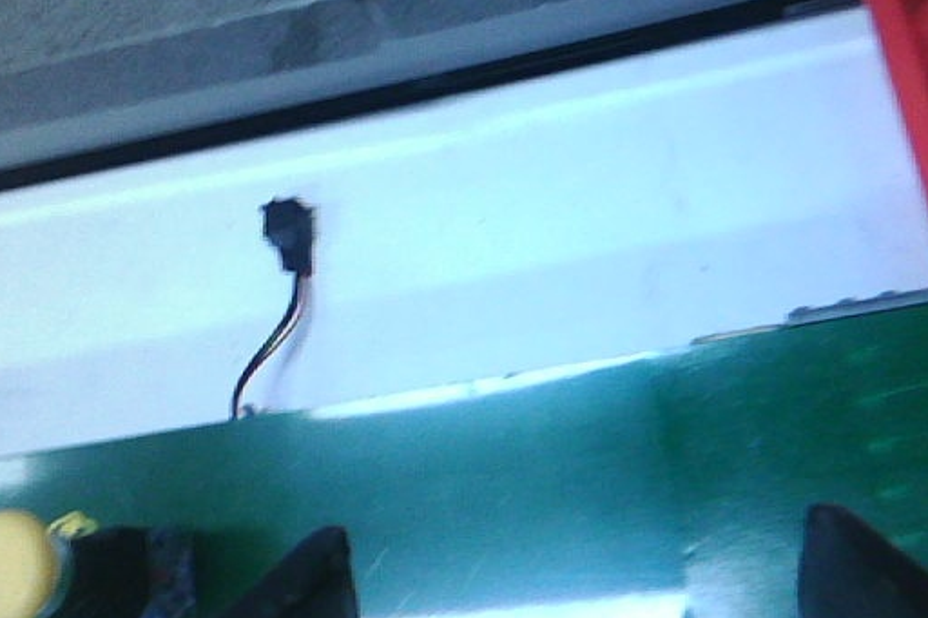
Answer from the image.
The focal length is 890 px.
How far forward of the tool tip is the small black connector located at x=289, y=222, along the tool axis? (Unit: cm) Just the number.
31.8

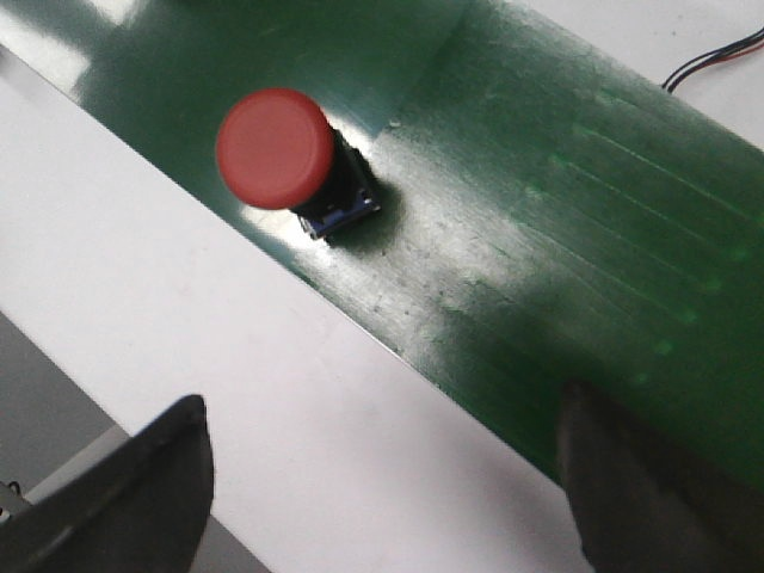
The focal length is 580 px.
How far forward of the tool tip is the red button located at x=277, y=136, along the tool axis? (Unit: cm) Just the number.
5.7

